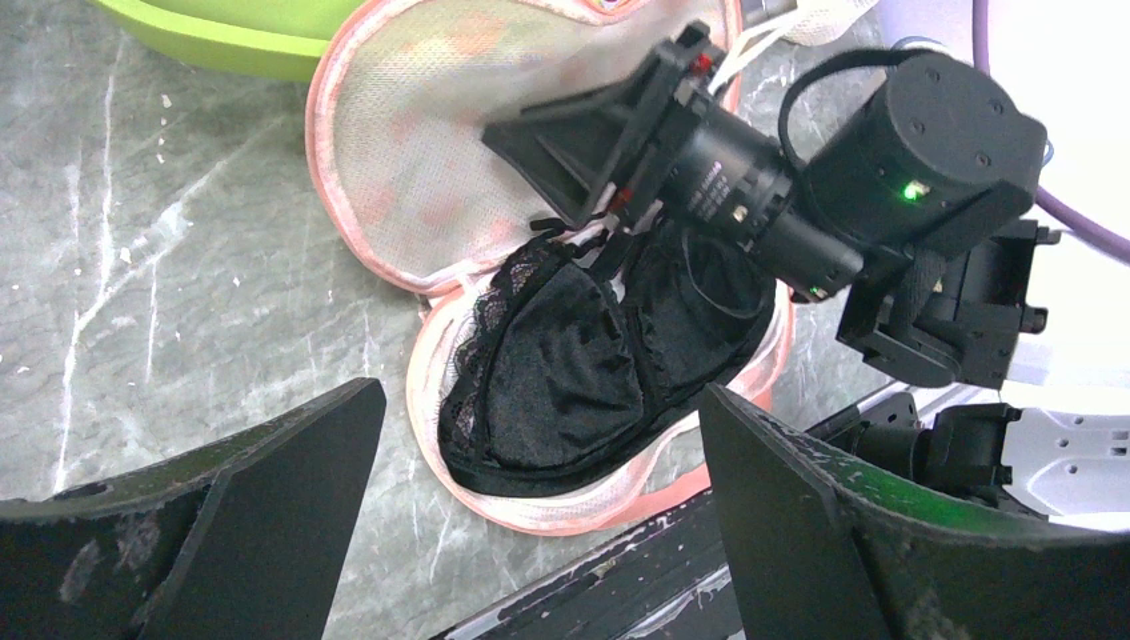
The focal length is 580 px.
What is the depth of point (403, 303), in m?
0.344
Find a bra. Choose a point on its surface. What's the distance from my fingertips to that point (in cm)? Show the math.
Where the fingertips would meet: pixel (539, 391), depth ≈ 14.9 cm
Bra: pixel (586, 363), depth ≈ 36.4 cm
Forward = object depth − fingertip depth = 36.4 − 14.9 = 21.5 cm
Right of the fingertips ≈ 2.1 cm
Down from the fingertips ≈ 0.8 cm
Straight-line distance = √(forward² + right² + down²) = √(21.5² + 2.1² + 0.8²) = 21.6 cm
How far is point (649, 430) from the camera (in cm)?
38.6
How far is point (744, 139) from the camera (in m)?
0.263
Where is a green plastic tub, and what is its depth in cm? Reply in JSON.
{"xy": [245, 36], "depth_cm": 24.1}
